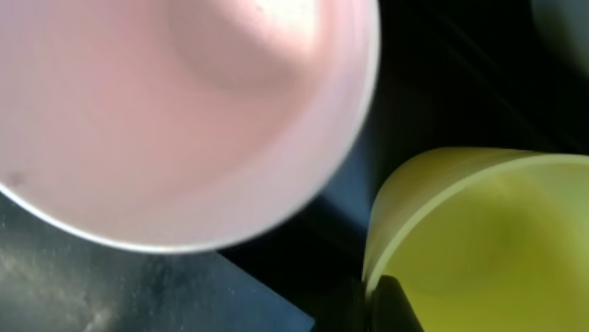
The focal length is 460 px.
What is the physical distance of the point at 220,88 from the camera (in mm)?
146

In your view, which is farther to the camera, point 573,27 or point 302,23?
point 302,23

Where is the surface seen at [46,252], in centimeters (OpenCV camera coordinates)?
(-9.4, 3.3, 18.7)

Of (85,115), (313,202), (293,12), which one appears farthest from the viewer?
(313,202)

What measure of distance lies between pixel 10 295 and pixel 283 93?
0.139 meters

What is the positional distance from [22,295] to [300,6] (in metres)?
0.156

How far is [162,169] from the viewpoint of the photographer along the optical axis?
0.343 feet

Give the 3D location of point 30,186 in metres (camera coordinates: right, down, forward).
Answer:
(-0.046, 0.004, 0.086)

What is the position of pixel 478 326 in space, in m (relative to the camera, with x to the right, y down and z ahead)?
(0.063, 0.055, 0.152)

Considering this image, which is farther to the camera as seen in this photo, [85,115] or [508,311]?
[508,311]

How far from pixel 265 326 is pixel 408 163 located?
90mm

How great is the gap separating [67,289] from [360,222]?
0.119 metres

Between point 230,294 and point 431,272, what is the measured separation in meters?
0.080

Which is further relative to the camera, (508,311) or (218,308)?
(218,308)

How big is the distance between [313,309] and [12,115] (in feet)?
0.440

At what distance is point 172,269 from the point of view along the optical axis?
0.187 meters

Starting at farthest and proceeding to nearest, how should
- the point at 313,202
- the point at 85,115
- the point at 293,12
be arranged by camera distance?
the point at 313,202, the point at 293,12, the point at 85,115

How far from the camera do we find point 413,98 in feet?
0.534

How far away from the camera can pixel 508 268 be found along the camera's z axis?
0.160m

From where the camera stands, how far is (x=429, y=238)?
0.552ft

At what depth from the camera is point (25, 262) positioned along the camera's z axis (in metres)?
0.189

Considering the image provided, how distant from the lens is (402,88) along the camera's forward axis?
0.162 meters

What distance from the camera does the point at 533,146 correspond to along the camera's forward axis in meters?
0.165
